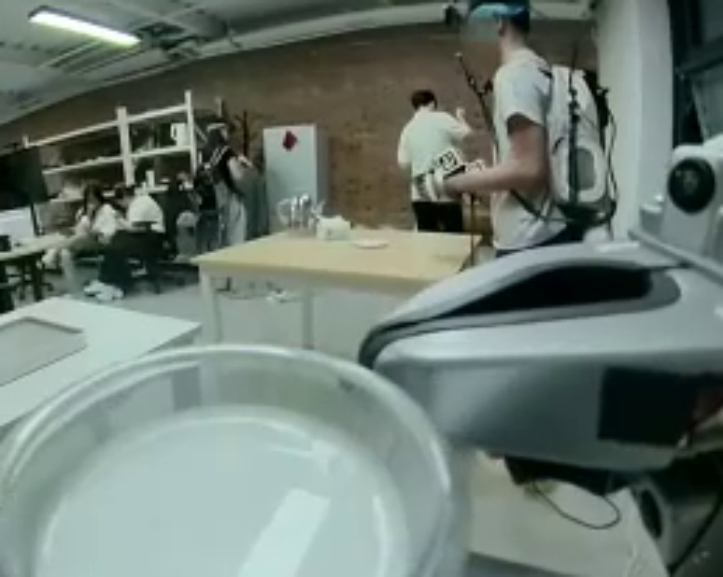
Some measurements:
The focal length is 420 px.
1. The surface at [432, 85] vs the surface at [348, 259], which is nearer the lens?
The surface at [348, 259] is in front.
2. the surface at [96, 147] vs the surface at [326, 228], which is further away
The surface at [96, 147], by depth.
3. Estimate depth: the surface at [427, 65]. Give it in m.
The camera is 3.65 m from the surface at [427, 65].
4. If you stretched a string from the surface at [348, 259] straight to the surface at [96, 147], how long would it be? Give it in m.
About 4.33 m.
